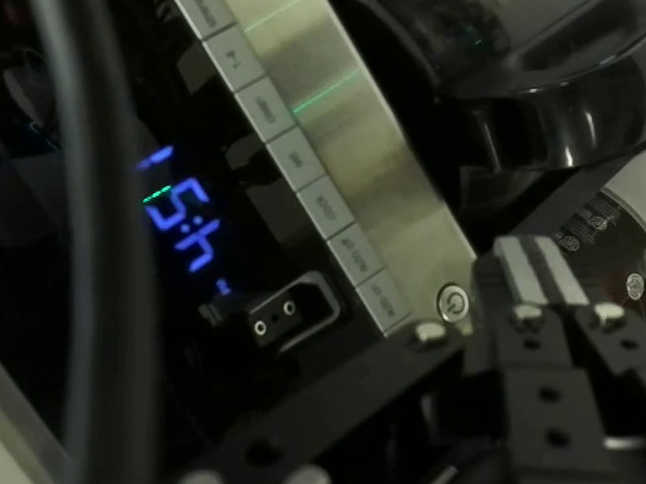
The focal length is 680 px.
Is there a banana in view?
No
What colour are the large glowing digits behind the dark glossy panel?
Blue
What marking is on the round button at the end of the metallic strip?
A power symbol
How far does the camera sit from pixel (523, 433)? Report lengths in millimeters. Digits only.
89
what is distance of the round power button at (454, 303) to the camera
Report lengths in millimeters. Digits only.
217
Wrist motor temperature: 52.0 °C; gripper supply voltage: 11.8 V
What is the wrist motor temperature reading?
The wrist motor temperature is 52.0 °C.
